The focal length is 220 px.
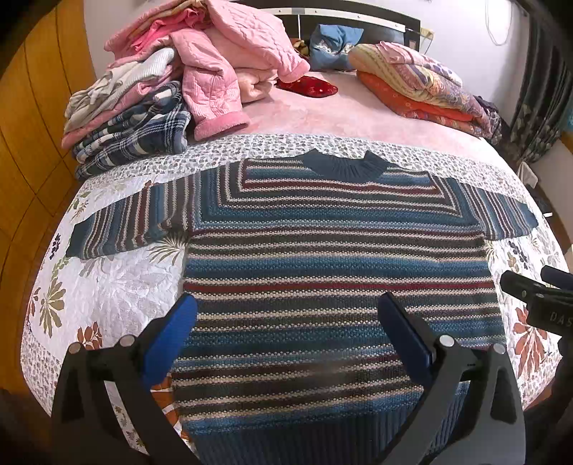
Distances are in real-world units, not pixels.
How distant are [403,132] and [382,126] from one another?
0.065 meters

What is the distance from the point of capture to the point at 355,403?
0.165 m

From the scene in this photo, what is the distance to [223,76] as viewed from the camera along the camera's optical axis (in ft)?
1.516

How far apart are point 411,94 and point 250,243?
2.499ft

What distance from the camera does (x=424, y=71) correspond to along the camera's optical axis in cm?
47.6

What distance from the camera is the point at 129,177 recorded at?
426 millimetres

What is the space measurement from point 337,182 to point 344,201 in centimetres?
5.1

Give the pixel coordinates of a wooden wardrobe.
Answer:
(32,143)

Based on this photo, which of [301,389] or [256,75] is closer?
[301,389]

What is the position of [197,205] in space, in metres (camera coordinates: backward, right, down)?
(-0.344, -0.150, -0.051)

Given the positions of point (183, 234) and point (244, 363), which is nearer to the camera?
point (244, 363)

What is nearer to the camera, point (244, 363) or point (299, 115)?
point (244, 363)

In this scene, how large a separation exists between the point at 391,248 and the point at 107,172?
0.741m

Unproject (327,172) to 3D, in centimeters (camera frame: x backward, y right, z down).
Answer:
(-38.3, 7.3, -11.4)

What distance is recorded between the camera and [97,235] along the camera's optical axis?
0.321m

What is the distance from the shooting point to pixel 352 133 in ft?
1.689

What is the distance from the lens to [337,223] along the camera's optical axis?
0.304 metres

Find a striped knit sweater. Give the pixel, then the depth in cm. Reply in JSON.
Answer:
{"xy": [322, 258], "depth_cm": 26.9}

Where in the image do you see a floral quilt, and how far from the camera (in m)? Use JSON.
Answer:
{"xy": [107, 286], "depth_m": 0.250}

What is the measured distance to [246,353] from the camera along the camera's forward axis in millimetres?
203

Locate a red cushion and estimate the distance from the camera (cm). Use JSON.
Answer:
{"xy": [308, 86], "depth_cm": 72.2}
